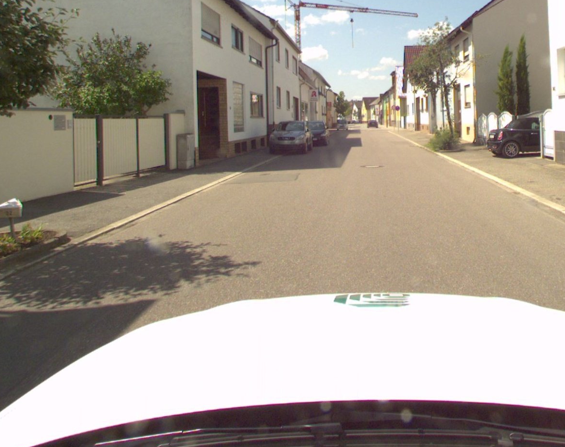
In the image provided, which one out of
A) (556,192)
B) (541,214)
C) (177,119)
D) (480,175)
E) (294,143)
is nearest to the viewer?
(541,214)

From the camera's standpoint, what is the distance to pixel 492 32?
2234 centimetres

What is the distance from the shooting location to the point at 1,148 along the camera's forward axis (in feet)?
30.7

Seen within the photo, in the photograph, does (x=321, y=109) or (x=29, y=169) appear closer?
(x=29, y=169)

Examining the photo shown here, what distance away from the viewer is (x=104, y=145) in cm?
1248

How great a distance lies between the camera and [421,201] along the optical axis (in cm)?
822

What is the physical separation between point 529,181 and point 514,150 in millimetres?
6343

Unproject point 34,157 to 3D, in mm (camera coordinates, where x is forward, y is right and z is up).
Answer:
(10174, -4775, 1364)

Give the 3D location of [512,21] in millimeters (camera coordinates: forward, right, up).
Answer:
(21955, 12326, 10422)

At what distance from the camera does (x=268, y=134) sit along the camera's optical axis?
90.3 feet

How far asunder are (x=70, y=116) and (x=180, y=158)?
518 centimetres

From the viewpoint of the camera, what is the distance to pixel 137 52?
15.7 metres

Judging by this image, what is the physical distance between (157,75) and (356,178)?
7833 millimetres

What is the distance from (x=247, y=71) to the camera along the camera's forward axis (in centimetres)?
2284

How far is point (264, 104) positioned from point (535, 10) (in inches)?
628

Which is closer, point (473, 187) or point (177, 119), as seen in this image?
point (473, 187)

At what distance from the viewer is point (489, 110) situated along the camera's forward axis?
2330 cm

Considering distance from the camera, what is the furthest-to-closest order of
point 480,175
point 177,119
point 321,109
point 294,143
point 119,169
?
point 321,109
point 294,143
point 177,119
point 119,169
point 480,175

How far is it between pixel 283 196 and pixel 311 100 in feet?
129

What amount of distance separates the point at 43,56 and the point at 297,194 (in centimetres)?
512

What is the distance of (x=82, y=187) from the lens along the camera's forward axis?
1187 cm

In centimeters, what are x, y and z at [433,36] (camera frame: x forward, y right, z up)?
(1936, 681, 820)
